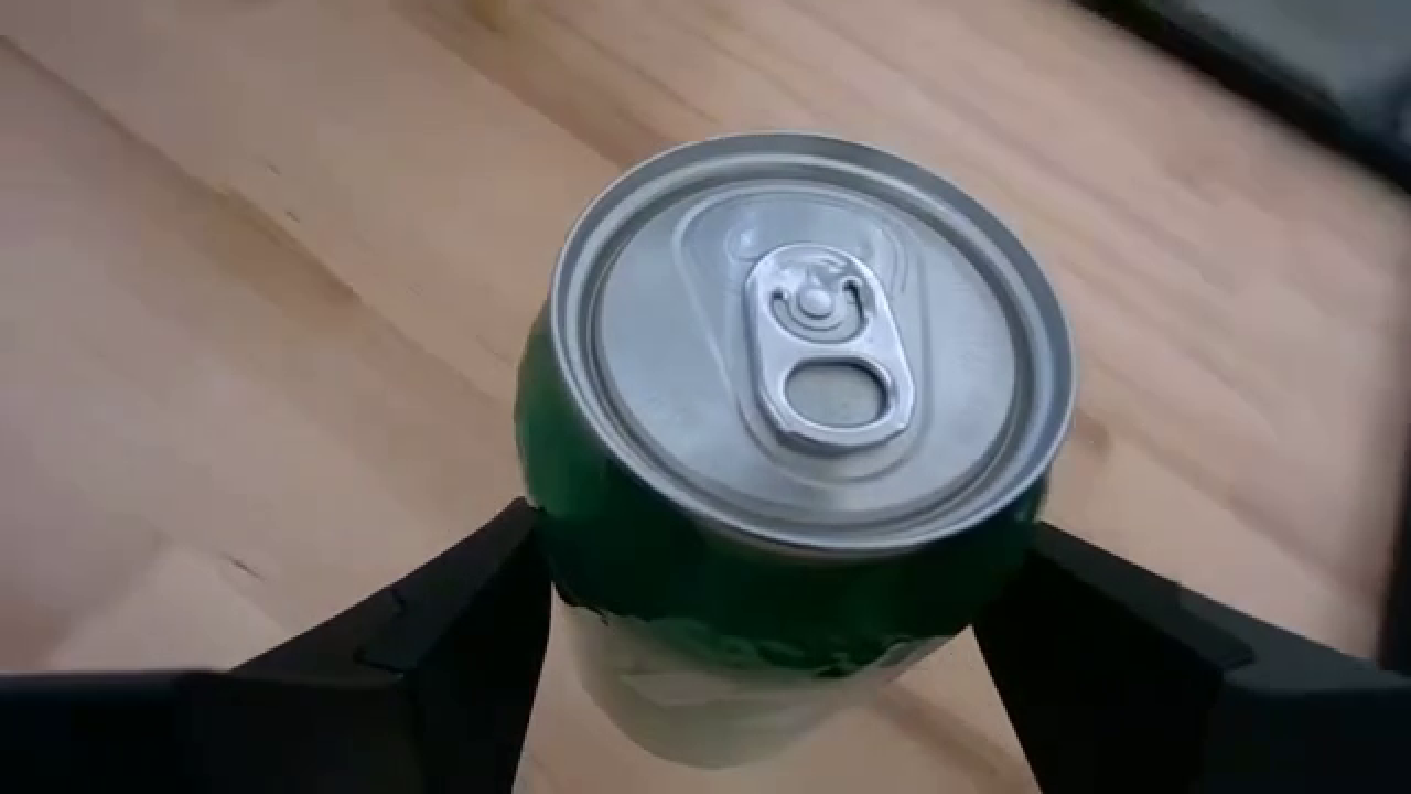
Prompt: Is the lid at <816, 345> more than 4 inches wide from edge to edge? Write 1 for yes and 0 for no.
Response: 0

Prompt: Please state how far the green sprite can at <796, 400> has to travel left/right, up/down and forward/back, in directions relative to the camera, to get to the lid at <816, 345>.
Response: right: 0.1 inches, up: 0.2 inches, forward: 0.1 inches

